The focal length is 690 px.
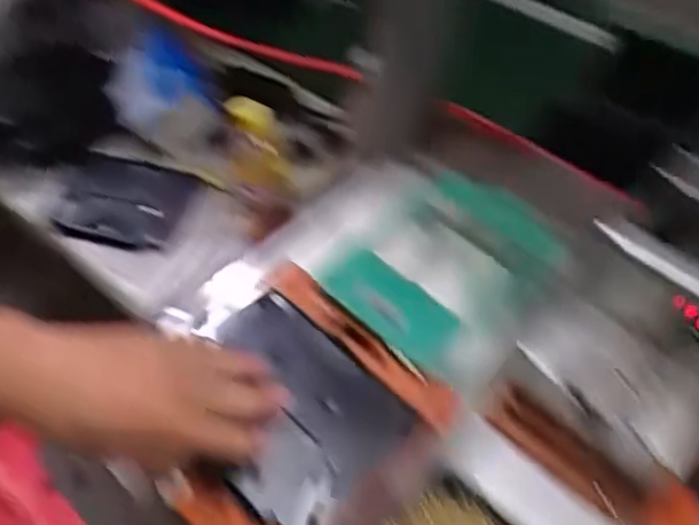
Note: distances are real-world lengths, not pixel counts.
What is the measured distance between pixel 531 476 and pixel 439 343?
0.403 feet

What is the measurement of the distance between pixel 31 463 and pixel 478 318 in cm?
69.0

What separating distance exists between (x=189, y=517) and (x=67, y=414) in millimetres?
112

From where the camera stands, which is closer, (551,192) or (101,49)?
(551,192)

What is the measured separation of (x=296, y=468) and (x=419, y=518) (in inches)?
3.59

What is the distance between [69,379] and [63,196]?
57.8 cm

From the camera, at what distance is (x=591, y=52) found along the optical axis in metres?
1.191

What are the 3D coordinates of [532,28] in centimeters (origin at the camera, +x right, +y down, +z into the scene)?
(31.2, -40.1, 118.7)

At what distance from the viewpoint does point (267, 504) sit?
0.465 meters

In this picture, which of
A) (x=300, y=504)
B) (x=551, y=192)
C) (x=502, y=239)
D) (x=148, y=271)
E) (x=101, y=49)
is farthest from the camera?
(x=101, y=49)

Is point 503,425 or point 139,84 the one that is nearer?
point 503,425

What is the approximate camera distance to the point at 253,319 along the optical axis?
574 mm

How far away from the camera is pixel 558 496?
51.8cm

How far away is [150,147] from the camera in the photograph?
3.147ft

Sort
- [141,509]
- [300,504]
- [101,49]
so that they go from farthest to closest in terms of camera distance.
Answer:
[101,49], [141,509], [300,504]

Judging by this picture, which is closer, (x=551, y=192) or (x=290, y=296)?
(x=290, y=296)

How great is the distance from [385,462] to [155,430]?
0.521 ft

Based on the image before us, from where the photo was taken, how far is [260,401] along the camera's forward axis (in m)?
0.488

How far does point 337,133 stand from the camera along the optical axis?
0.955 m

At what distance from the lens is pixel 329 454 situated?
48.9cm

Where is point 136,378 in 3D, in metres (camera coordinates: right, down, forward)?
(-0.135, 0.074, 0.442)

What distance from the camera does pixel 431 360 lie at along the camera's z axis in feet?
1.780

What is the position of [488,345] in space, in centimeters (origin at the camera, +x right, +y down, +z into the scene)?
(11.1, 6.6, 55.3)
